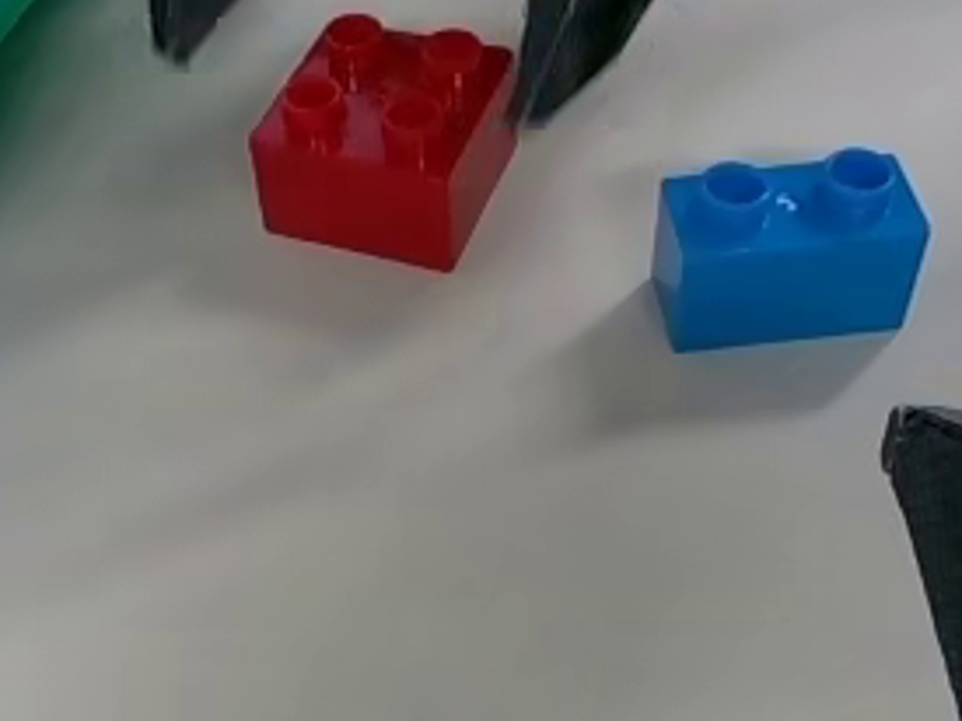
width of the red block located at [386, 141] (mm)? Around 38 mm
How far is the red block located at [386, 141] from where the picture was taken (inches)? Around 7.9 in
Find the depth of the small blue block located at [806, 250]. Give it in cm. Around 18.1 cm
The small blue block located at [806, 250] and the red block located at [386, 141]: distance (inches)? Around 2.4 in
